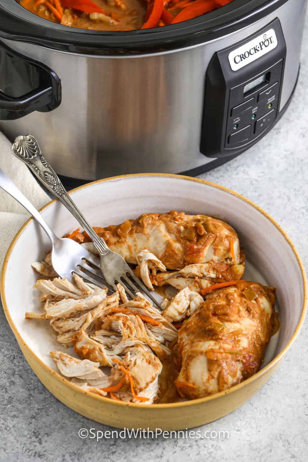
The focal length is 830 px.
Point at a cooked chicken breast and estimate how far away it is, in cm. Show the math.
Position in the image: (174, 239)
Opposite edges: (86, 235), (238, 243)
Apparent size = √((238 - 86)² + (243 - 235)²) = 152 px
Physical size ≈ 12.7 cm
Distance from the camera = focal length × physical size / apparent size = 830 × 12.7 / 152 = 69.3 cm
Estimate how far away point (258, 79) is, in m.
0.718
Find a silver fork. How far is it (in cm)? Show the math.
Position in the image: (107, 257)
Opposite edges: (17, 137), (160, 308)
Apparent size = √((160 - 17)² + (308 - 137)²) = 223 px
Physical size ≈ 18.6 cm
Distance from the camera = focal length × physical size / apparent size = 830 × 18.6 / 223 = 69.2 cm
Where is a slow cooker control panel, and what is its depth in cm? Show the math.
Position in the image: (243, 92)
Opposite edges: (215, 156), (276, 19)
Apparent size = √((276 - 215)² + (156 - 19)²) = 150 px
Physical size ≈ 12.9 cm
Distance from the camera = focal length × physical size / apparent size = 830 × 12.9 / 150 = 71.4 cm
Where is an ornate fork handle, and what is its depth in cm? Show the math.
Position in the image: (51, 182)
Opposite edges: (17, 136), (106, 252)
Apparent size = √((106 - 17)² + (252 - 136)²) = 146 px
Physical size ≈ 12.3 cm
Distance from the camera = focal length × physical size / apparent size = 830 × 12.3 / 146 = 69.9 cm
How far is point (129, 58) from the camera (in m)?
0.653
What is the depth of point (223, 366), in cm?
59.9
